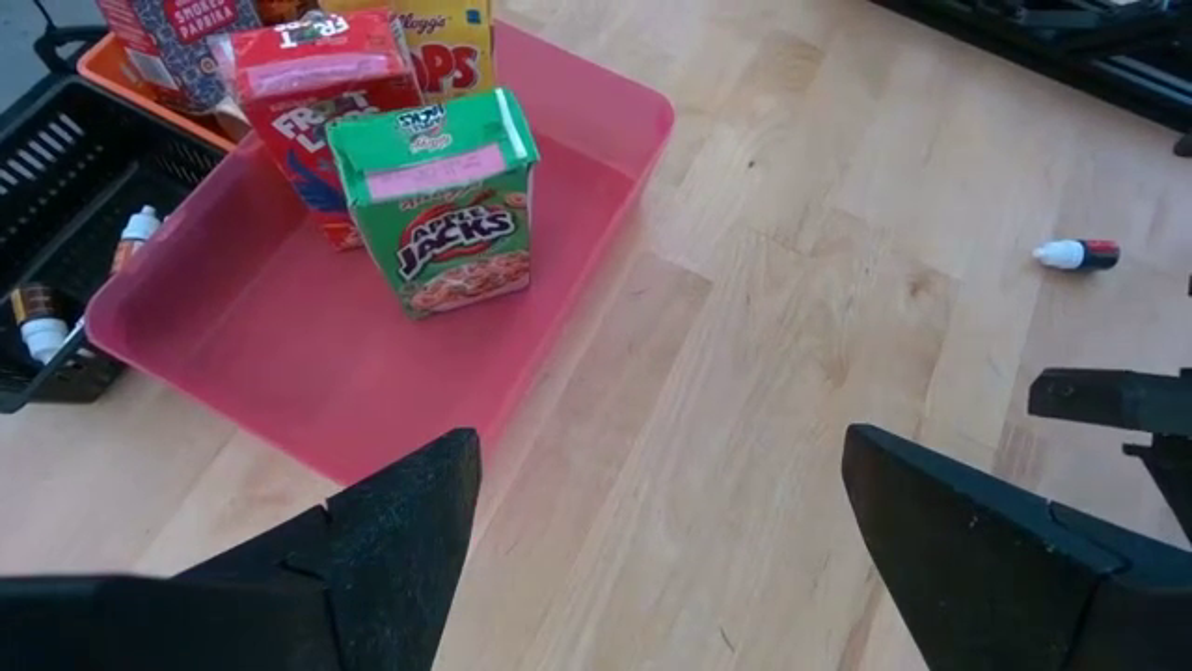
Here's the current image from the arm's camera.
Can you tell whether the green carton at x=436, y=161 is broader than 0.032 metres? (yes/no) yes
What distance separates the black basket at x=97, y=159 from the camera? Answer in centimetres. 34.1 centimetres
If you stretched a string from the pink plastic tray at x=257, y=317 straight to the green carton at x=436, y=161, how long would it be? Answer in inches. 6.7 inches
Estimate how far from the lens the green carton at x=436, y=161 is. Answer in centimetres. 23.9 centimetres
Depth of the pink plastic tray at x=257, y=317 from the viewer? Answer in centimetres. 33.5 centimetres
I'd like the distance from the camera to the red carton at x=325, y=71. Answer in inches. 9.6 inches
